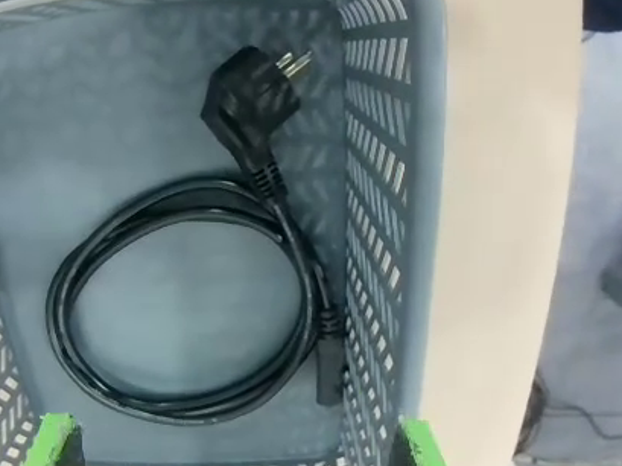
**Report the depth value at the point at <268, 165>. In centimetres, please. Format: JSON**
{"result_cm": 27.1}

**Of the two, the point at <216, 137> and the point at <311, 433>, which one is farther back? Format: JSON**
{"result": "point at <311, 433>"}

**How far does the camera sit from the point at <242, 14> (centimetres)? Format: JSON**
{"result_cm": 26.1}

